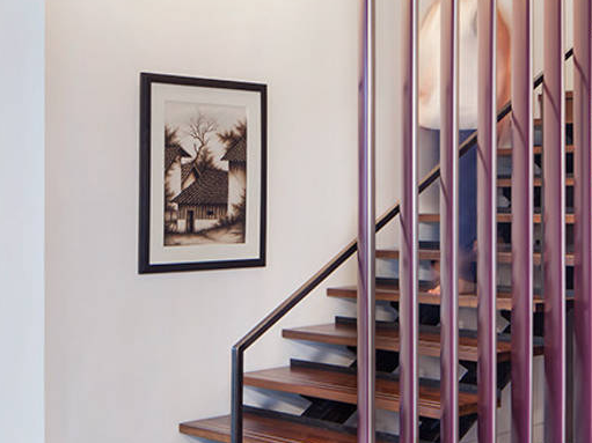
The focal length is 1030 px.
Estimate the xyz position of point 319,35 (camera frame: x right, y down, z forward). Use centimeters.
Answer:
(11, -91, 513)

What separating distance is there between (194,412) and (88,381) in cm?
60

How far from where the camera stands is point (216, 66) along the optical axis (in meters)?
4.64

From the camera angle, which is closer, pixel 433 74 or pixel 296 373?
pixel 296 373

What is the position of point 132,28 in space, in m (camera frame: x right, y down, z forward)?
(-0.68, -0.81, 4.37)

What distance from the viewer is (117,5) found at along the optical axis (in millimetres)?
4315

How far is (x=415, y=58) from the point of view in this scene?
11.7 ft

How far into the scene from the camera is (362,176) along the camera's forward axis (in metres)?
3.42

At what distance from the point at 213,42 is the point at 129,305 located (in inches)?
48.6

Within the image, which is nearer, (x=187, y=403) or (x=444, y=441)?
(x=444, y=441)

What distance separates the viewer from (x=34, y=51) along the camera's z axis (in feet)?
13.6

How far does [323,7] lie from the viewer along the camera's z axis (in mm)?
5168

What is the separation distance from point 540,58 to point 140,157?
3.11 metres

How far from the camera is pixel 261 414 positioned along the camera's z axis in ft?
15.2

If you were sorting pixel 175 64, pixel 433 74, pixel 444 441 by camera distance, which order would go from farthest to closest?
1. pixel 433 74
2. pixel 175 64
3. pixel 444 441

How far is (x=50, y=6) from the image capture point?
13.5 ft

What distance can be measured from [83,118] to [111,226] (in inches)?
17.9

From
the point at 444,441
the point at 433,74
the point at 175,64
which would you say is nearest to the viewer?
the point at 444,441

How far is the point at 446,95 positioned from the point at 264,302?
5.21ft

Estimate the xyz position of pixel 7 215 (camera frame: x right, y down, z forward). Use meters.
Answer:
(-1.20, -0.02, 4.30)

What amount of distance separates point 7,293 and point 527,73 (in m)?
2.28

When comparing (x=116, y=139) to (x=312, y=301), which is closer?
(x=116, y=139)

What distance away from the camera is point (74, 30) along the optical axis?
165 inches
